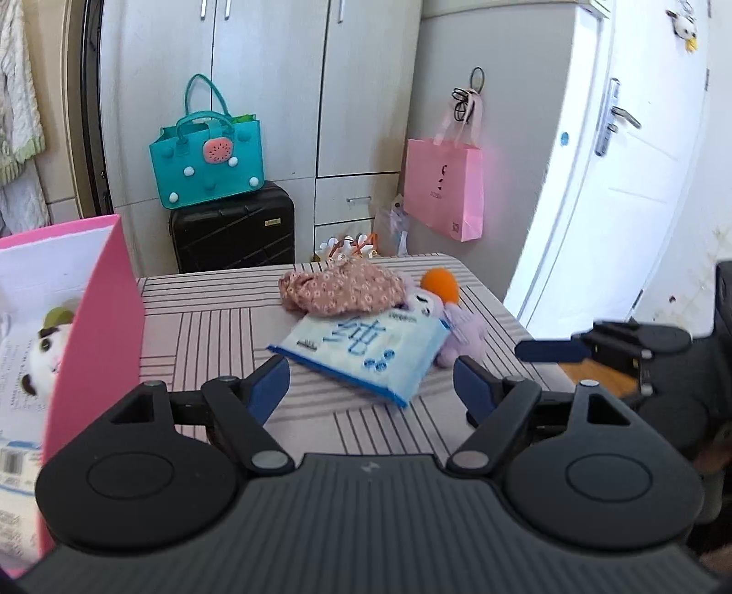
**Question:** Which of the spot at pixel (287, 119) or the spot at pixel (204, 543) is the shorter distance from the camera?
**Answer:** The spot at pixel (204, 543) sits closer.

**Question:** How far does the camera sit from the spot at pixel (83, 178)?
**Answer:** 0.831m.

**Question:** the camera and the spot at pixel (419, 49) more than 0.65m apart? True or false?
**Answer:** true

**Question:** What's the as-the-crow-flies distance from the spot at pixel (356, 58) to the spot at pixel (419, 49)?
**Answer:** They're about 0.278m apart.

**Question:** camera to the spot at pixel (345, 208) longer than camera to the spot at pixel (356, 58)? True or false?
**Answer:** true

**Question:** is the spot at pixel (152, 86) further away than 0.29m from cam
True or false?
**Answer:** true

